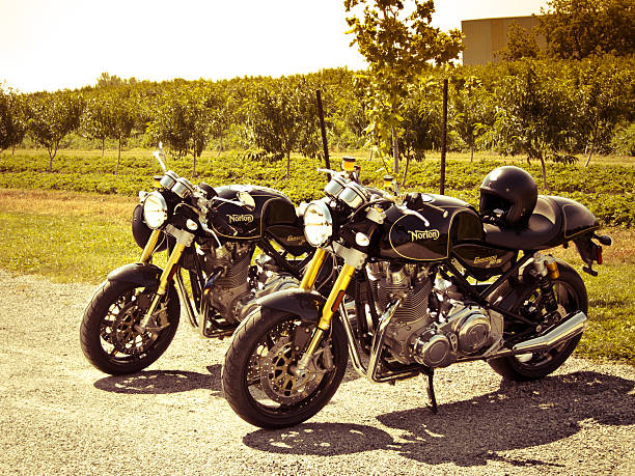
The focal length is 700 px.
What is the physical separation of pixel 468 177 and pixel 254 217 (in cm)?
2448

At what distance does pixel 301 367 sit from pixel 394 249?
3.28 ft

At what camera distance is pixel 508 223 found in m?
5.43

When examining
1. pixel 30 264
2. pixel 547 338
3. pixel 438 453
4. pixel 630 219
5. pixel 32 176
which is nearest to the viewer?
pixel 438 453

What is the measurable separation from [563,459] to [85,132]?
52.5 meters

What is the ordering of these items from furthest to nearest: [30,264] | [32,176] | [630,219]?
[32,176], [630,219], [30,264]

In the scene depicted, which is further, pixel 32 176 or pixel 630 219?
pixel 32 176

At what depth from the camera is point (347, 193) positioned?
454 centimetres

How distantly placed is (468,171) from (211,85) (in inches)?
2100

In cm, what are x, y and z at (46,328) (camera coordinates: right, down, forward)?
(-293, 98, 758)

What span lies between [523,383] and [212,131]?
151 feet

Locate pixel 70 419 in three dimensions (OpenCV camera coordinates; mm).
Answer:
(-1741, 1277, 4934)

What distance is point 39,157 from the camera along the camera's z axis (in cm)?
5091

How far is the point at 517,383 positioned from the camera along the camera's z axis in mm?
5641

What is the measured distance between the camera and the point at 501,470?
415 cm

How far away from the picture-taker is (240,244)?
604cm

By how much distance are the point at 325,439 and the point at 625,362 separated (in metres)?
2.94

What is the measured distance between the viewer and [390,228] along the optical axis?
4.66 m

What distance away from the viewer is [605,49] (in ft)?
209

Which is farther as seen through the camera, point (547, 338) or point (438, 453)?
point (547, 338)

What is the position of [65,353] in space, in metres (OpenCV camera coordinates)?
(-2.39, 1.10, 6.67)

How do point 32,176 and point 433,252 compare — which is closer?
point 433,252

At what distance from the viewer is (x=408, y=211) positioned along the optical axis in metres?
4.55
